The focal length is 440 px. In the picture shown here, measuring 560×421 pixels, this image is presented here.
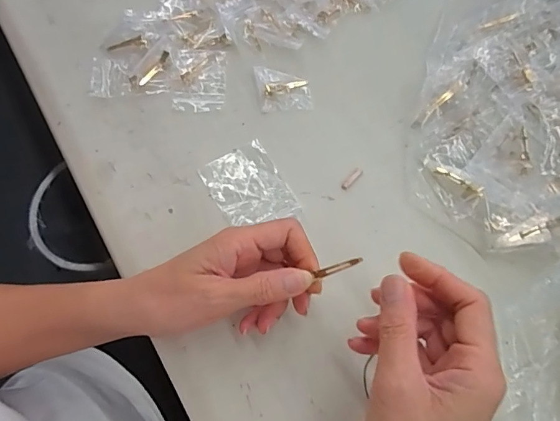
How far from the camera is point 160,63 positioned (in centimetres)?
43.1

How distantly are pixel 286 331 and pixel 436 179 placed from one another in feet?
0.605

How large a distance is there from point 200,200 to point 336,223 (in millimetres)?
118

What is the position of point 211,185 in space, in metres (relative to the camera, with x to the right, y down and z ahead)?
(-0.059, -0.021, 0.386)

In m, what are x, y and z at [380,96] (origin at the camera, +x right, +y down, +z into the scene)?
(0.096, -0.108, 0.424)

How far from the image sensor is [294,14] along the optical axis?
452 millimetres

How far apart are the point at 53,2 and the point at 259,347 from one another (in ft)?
1.410

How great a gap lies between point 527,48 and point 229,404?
1.331 feet

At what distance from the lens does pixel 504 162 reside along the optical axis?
366 mm

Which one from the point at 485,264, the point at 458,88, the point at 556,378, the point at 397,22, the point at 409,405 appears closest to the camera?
the point at 409,405

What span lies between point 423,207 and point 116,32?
0.350m

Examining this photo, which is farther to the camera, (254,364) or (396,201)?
(396,201)

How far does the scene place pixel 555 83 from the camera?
38.4 cm

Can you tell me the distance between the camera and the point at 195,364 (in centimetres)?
32.3

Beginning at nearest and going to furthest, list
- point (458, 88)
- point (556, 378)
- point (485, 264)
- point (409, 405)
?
point (409, 405) < point (556, 378) < point (485, 264) < point (458, 88)

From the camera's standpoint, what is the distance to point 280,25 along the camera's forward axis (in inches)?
17.60

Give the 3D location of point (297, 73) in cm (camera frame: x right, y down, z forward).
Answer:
(1.7, -13.4, 43.6)

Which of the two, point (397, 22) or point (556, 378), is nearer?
point (556, 378)

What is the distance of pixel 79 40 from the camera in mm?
457

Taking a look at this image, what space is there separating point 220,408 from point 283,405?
0.145 ft

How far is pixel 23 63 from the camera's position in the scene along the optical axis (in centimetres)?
44.8

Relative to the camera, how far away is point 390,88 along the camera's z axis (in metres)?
0.427
